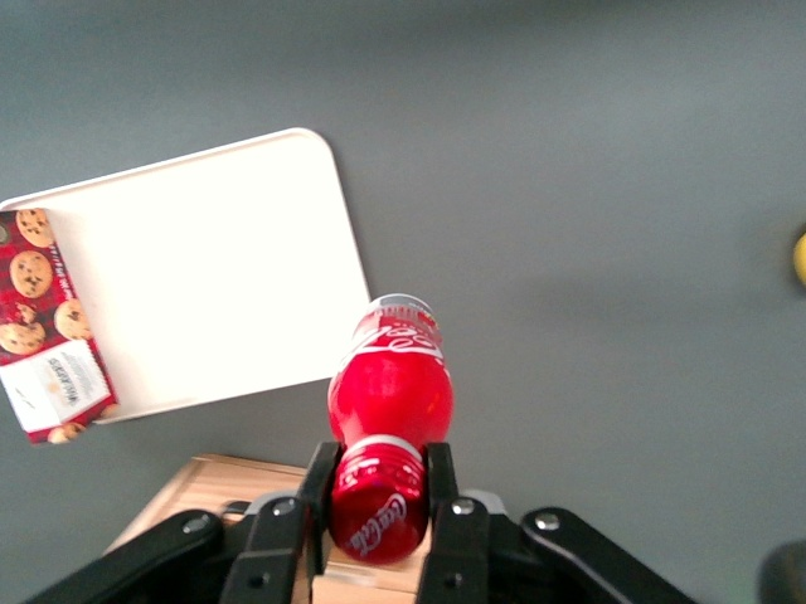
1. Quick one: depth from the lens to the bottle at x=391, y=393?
Looks like 15.6 centimetres.
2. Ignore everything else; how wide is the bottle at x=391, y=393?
It's about 4.0 centimetres across.
